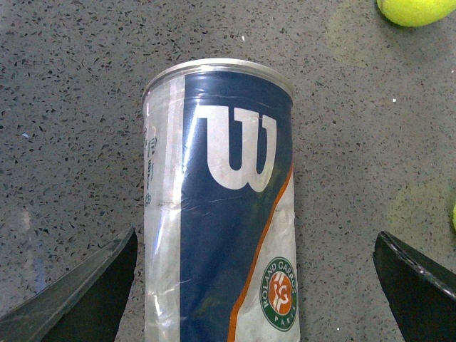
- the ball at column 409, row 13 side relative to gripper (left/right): right
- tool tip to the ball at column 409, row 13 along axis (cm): 17.5
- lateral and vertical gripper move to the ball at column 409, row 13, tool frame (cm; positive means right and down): [13.1, -6.8]
